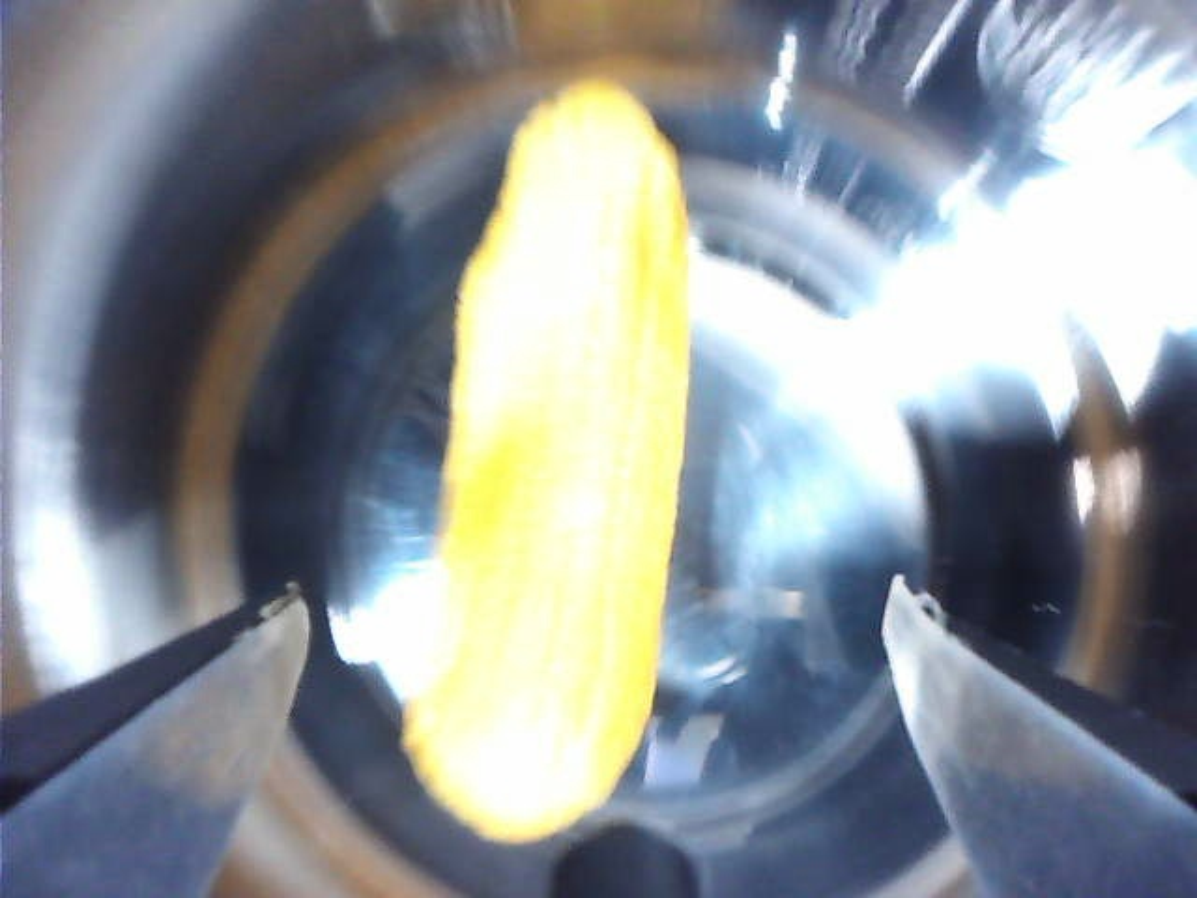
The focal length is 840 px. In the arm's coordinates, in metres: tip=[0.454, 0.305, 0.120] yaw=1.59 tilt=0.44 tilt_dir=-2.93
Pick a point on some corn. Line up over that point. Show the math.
Corn: pixel (556, 440)
Going straight down, the gripper lands at: (626, 587)
Gap right in the picture ≈ -0.013 m
Gap up in the picture ≈ 0.028 m
Picture right, in the arm's axes = (cos(yaw), sin(yaw)) = (cos(1.59), sin(1.59)) = (-0.019, 1.000)
Picture up, in the arm's axes = (-sin(yaw), cos(yaw)) = (-1.000, -0.019)
Move = gap right * picture right + gap up * picture up = -0.013 * (-0.019, 1.000) + 0.028 * (-1.000, -0.019) = (-0.028, -0.014) m
Goal = tip + move = (0.454, 0.305) + (-0.028, -0.014) = (0.426, 0.291) m
Distance to move = sqrt((-0.028)^2 + (-0.014)^2) = 0.031 m
Lined up before moving (within 0.02 m)? 0.031 >= 0.02, so no
